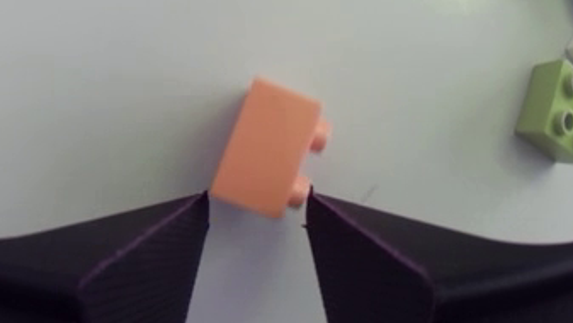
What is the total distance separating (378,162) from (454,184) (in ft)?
0.107

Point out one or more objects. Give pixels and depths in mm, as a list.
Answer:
- orange brick (271, 147): 94 mm

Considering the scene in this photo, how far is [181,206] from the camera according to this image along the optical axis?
0.294ft

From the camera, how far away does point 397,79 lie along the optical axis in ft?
0.421

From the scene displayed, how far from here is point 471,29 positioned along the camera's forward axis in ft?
0.428

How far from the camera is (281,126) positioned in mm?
94

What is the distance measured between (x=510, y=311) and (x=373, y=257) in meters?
0.027

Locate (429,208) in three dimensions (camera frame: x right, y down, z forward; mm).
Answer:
(52, 18, 134)

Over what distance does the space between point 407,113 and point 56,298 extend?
0.392 ft

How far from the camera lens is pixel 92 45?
11.6 centimetres

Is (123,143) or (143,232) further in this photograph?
(123,143)

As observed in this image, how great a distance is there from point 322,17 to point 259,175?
0.062 m

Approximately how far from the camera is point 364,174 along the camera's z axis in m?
0.130

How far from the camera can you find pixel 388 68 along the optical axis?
0.128 metres

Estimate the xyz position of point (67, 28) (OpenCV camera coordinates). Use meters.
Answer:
(-0.077, -0.045, 0.114)

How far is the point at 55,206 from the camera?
11.9 centimetres

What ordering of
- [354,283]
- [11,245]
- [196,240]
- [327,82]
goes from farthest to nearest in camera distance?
[327,82] → [196,240] → [354,283] → [11,245]

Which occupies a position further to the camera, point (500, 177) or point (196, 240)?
point (500, 177)
